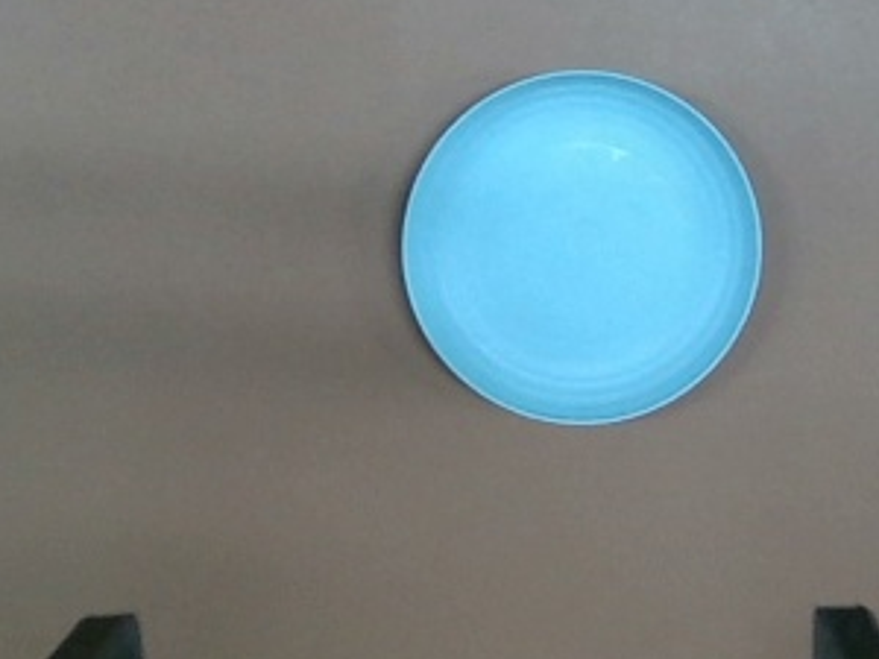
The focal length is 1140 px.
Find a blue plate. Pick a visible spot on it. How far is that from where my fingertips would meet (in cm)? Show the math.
Where the fingertips would meet: at (483, 625), depth ~ 16.4 cm
Blue plate: at (581, 238), depth ~ 64.8 cm
Ahead = object depth - fingertip depth = 64.8 - 16.4 = 48.4 cm
Right of the fingertips ~ 2.4 cm
Down from the fingertips ~ -4.5 cm
Total distance = sqrt(ahead**2 + right**2 + down**2) = sqrt(48.4**2 + 2.4**2 + (-4.5)**2) = 48.7 cm
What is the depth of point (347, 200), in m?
0.651
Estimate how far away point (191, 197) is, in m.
0.650
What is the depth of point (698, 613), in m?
0.687
